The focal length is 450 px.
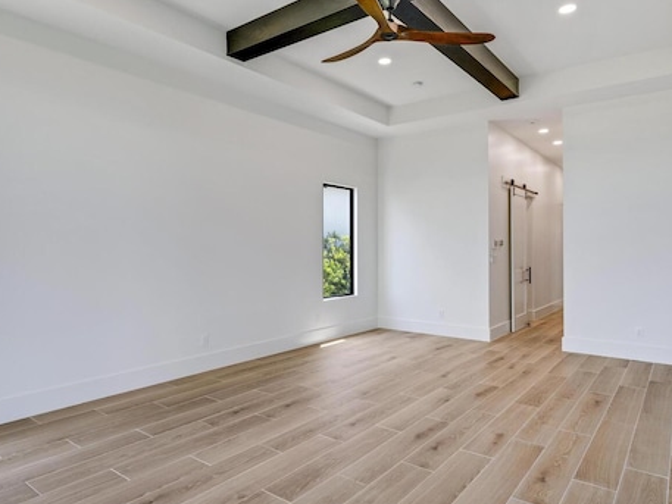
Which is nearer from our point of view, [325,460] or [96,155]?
[325,460]

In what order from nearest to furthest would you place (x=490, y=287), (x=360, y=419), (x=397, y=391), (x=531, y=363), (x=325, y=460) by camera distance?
(x=325, y=460)
(x=360, y=419)
(x=397, y=391)
(x=531, y=363)
(x=490, y=287)

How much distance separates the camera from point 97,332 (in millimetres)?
3867

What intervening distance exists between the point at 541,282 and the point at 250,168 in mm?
5852

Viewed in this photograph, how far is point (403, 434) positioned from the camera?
120 inches

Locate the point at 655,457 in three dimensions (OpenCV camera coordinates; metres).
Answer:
(1.96, 1.26, 2.65)

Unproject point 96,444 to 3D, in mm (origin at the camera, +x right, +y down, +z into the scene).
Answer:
(-1571, 1268, 3006)

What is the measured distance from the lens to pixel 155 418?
11.3ft

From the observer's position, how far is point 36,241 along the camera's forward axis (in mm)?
3522

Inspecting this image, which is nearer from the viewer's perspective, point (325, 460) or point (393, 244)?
point (325, 460)

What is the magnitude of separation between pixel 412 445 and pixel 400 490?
543 mm

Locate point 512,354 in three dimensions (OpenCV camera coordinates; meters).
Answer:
(2.13, 1.24, 5.27)

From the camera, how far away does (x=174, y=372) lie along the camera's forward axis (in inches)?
173

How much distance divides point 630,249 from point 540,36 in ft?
8.57

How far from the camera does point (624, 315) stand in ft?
16.5

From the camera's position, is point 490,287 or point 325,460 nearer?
point 325,460

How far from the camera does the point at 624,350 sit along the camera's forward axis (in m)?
5.03

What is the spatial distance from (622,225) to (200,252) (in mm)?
4740

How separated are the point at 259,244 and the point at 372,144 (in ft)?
9.20

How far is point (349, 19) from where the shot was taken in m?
3.48

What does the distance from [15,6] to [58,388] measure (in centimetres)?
287

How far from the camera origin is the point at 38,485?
2.50 m

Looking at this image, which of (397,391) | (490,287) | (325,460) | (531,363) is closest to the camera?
(325,460)
